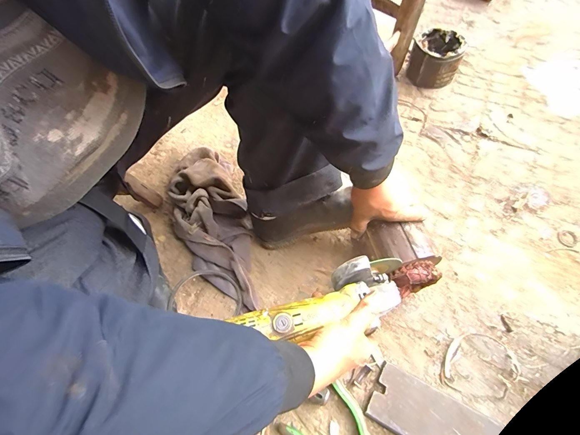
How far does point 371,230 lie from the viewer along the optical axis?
1.688ft

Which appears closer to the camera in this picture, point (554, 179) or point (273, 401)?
point (273, 401)

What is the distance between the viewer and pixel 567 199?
0.642 meters

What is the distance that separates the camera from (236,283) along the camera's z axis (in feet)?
1.911

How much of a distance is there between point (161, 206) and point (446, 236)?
23.75 inches

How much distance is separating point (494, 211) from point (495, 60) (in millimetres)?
498

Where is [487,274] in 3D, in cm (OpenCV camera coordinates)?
(37.2, 10.7, 58.3)

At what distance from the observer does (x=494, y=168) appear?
2.250ft

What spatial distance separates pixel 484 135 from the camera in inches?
28.93

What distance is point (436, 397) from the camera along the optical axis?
0.484 meters

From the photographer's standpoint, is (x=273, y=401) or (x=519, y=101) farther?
(x=519, y=101)

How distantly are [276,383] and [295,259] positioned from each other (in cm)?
34.4

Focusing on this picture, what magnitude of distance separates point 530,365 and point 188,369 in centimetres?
56.5

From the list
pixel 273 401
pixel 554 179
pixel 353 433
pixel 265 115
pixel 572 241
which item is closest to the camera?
pixel 273 401

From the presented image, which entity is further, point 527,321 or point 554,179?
point 554,179

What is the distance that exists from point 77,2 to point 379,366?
570mm

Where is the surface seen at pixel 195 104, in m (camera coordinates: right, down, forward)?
(-0.144, -0.173, 0.471)

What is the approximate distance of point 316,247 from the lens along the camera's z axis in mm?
629

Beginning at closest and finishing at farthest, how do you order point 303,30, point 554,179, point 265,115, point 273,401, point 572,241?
point 303,30, point 273,401, point 265,115, point 572,241, point 554,179

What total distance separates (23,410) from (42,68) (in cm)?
19.7

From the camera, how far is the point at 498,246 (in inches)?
24.05

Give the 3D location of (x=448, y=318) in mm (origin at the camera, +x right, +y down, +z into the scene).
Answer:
(284, 180, 554)

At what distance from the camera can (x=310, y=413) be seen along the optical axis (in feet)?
1.626
